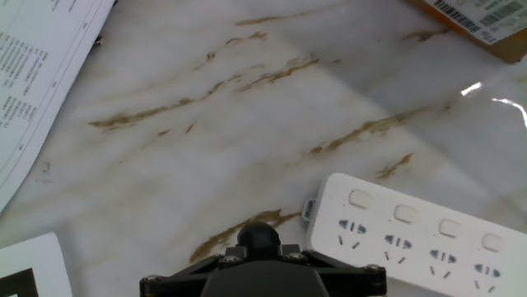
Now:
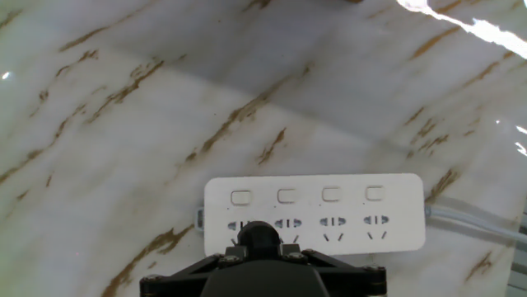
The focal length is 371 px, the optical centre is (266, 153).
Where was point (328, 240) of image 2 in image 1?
[433, 274]
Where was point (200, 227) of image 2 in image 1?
[307, 216]
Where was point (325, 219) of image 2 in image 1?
[436, 252]
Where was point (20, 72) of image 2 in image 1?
[197, 31]
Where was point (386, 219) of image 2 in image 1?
[497, 274]
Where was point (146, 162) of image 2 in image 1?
[276, 141]
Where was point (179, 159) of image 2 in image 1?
[304, 148]
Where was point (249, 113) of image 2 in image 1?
[381, 128]
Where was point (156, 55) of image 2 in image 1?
[313, 53]
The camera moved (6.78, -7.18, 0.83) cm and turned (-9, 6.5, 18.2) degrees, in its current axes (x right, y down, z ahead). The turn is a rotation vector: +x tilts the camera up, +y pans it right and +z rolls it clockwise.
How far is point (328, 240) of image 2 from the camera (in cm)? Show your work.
In image 1: (433, 274)
Lens distortion: small
Corrected for the turn = (433, 274) rotated by (9, -6.5, -18.2) degrees = (400, 162)
Shift in y = 162 - 240 = -78 px
Pixels from centre = 162 - 153 = 9 px
Depth = (focal length · move down - pixels from centre · move ahead) / shift = (371 · (-7.18) - 9 · 0.83) / (-78) = (-2663.78 - 7.47) / (-78) = -2671.25 / (-78) = 34.2 cm
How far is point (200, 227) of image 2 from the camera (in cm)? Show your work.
In image 1: (307, 216)
Lens distortion: small
Corrected for the turn = (307, 216) rotated by (9, -6.5, -18.2) degrees = (273, 149)
Shift in y = 149 - 227 = -78 px
Pixels from centre = 149 - 153 = -4 px
Depth = (focal length · move down - pixels from centre · move ahead) / shift = (371 · (-7.18) - (-4) · 0.83) / (-78) = (-2663.78 - (-3.32)) / (-78) = -2660.46 / (-78) = 34.1 cm
